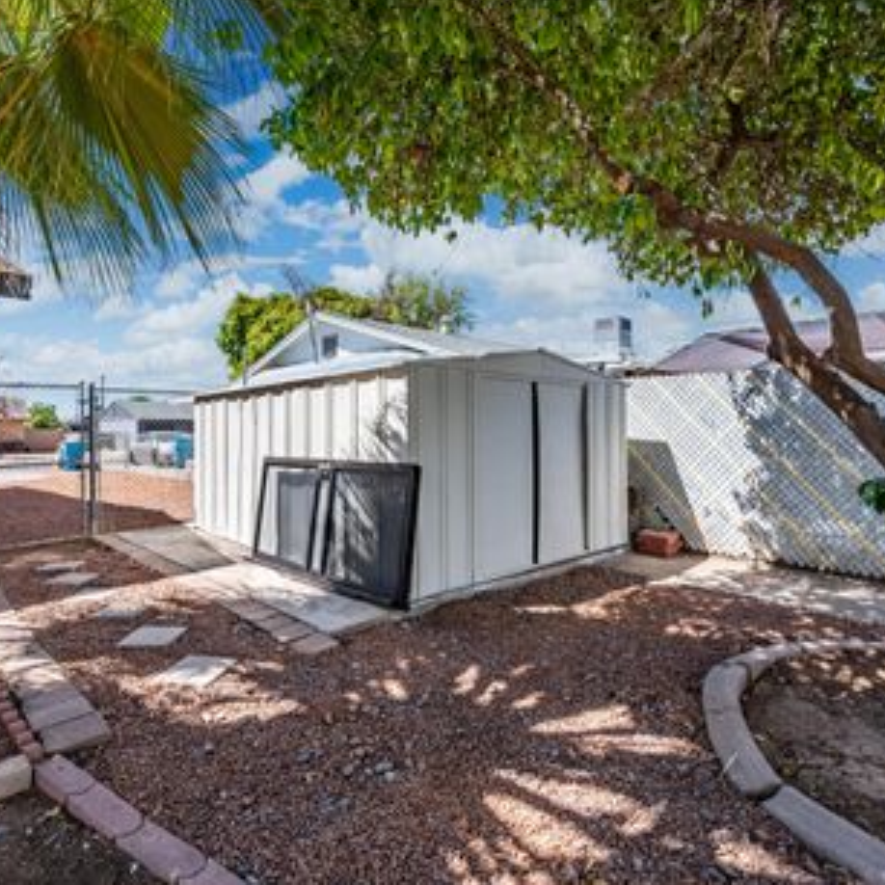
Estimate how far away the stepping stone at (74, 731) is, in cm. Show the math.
Opposite edges: (41, 745), (108, 725)
Actual size ≈ 34.3 cm
Apparent size = √((108 - 41)² + (745 - 725)²) = 70 px
Focal length ≈ 610 px
Depth = focal length × actual size / apparent size = 610 × 34.3 / 70 = 298.9 cm
